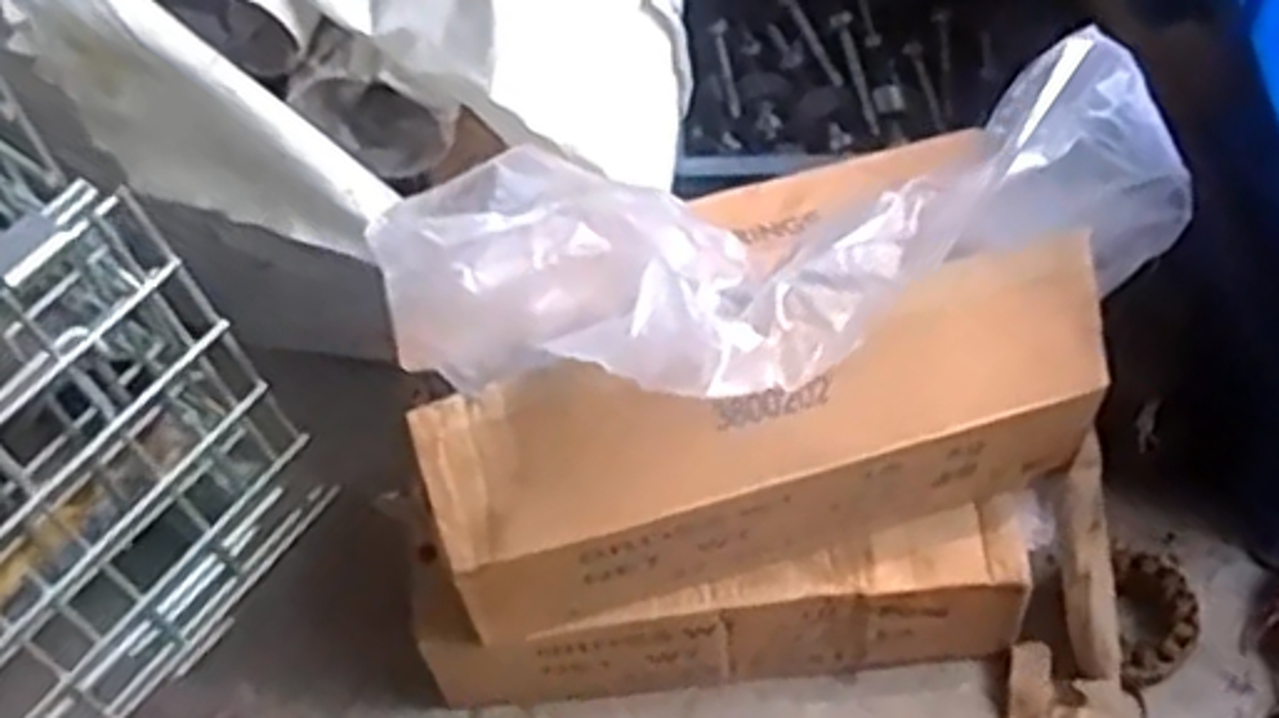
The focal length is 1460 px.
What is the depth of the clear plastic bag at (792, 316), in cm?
69.7
